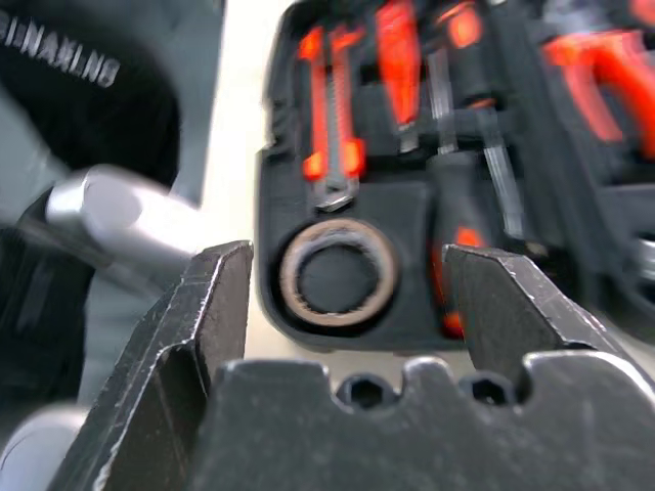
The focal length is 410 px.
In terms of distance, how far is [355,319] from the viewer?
0.172 metres

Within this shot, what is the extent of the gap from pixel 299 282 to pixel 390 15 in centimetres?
18.9

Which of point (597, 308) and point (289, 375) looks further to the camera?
point (597, 308)

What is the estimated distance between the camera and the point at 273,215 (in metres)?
0.208

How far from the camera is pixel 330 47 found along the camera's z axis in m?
0.259

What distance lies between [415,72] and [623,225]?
0.137 meters

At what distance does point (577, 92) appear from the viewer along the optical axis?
0.682 ft

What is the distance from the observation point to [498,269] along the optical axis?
0.258 ft

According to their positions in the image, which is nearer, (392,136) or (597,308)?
(597,308)

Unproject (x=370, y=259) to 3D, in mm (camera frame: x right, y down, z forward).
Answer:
(23, 8, 185)

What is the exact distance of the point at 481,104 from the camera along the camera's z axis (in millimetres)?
218

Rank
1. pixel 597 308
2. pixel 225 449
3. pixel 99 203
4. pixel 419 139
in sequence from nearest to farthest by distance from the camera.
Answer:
pixel 225 449 → pixel 597 308 → pixel 419 139 → pixel 99 203

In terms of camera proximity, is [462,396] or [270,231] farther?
[270,231]

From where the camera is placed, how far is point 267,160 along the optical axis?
224 millimetres

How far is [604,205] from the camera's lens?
6.78 inches

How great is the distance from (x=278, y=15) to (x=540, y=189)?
0.245 metres

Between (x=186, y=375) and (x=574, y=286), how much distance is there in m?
0.161

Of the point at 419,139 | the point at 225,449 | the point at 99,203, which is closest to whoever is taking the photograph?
the point at 225,449

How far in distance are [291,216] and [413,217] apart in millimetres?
61

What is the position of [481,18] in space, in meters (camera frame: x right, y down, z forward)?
(0.099, -0.138, 0.248)

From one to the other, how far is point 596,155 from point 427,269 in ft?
0.312

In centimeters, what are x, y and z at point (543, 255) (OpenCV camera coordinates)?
(9.7, 0.6, 17.4)

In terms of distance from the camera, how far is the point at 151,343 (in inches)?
2.42
